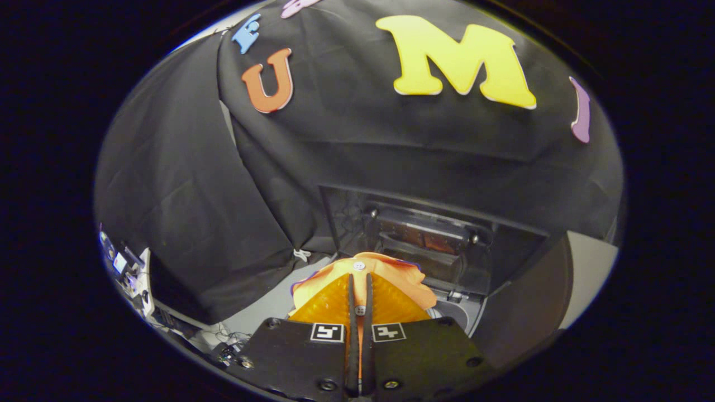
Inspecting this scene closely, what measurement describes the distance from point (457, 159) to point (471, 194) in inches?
5.52

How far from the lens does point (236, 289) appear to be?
94.0 centimetres

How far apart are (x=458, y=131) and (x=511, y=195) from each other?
0.948 feet

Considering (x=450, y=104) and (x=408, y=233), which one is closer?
(x=408, y=233)

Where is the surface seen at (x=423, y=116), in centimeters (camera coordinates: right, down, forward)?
(15.4, -25.1, 38.6)

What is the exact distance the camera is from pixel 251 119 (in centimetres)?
58.8

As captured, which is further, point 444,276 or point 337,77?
point 337,77

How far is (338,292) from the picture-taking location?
10.8 centimetres

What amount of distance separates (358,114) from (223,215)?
34.96 inches

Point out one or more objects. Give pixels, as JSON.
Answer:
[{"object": "orange garment", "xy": [391, 273]}]

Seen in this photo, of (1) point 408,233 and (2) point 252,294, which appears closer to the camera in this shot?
(1) point 408,233

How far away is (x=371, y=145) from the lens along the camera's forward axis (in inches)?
20.40

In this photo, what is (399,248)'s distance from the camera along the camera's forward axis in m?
0.29

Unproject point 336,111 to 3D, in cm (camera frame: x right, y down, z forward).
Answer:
(-7.9, -31.6, 47.5)

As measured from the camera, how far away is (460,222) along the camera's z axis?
20.4cm

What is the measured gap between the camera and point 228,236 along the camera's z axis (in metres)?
0.82

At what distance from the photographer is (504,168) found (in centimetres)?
37.6

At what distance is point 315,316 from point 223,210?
0.98 m
